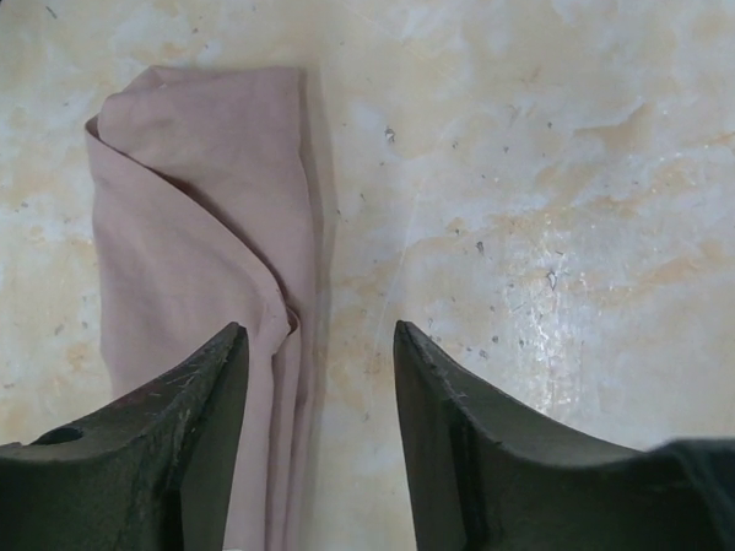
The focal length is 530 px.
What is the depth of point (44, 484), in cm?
4.4
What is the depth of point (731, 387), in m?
0.198
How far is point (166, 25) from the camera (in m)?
0.221
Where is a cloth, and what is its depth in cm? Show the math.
Pixel: (203, 216)
Opposite edges: (102, 317), (313, 302)
Span in the image = √((313 - 102)² + (317 - 302)²) = 212 px
True span ≈ 9.3 cm
Depth = focal length × true span / span in the image = 530 × 9.3 / 212 = 23.2 cm
